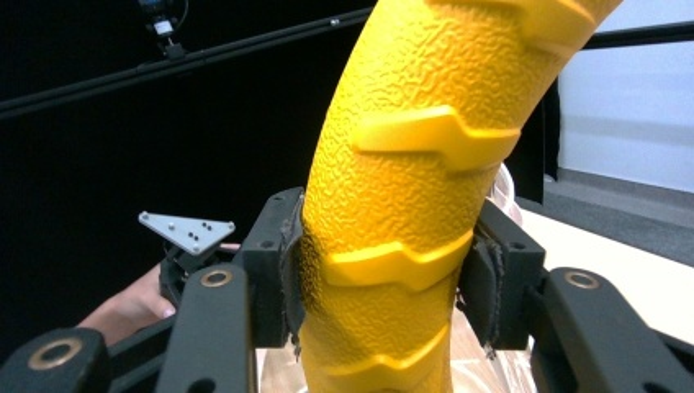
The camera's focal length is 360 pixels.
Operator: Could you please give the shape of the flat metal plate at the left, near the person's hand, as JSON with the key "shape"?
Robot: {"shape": "triangle"}
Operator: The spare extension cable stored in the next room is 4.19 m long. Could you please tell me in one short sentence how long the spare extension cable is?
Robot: The spare extension cable is 4.19 m long.
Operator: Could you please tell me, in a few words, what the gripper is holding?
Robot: A thick, curved, textured yellow object
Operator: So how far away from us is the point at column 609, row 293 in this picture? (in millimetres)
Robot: 66
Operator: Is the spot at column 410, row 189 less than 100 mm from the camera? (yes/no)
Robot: yes
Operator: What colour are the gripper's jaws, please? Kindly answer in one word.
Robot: Black
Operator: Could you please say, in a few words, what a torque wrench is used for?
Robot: Tightening fasteners to a set torque
